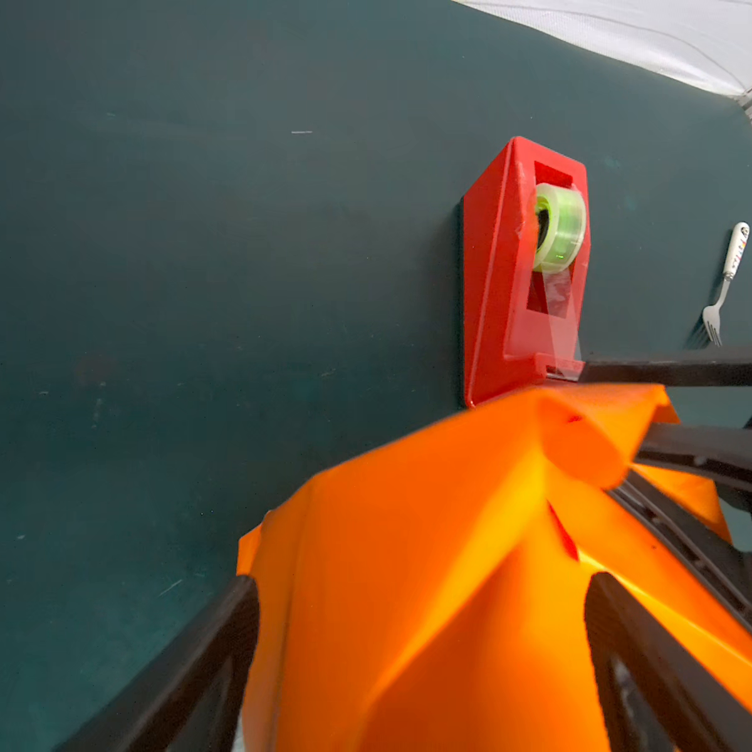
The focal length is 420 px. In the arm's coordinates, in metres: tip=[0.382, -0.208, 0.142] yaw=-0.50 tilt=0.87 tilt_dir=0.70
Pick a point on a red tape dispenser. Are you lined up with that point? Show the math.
Red tape dispenser: pixel (497, 293)
Spot straight below the gripper: (308, 559)
Gap right in the image ≈ 0.093 m
Gap up in the image ≈ 0.137 m
Image right, in the arm's axes = (cos(yaw), sin(yaw)) = (cos(-0.50), sin(-0.50)) = (0.878, -0.479)
Image up, in the arm's axes = (-sin(yaw), cos(yaw)) = (0.479, 0.878)
Move = gap right × image right + gap up × image up = 0.093 × (0.878, -0.479) + 0.137 × (0.479, 0.878) = (0.147, 0.076) m
New position = tip + move = (0.382, -0.208) + (0.147, 0.076) = (0.529, -0.132) m
Length of the move = √(0.147² + 0.076²) = 0.165 m
Lined up (within 0.02 m)? 0.165 ≥ 0.02, so no
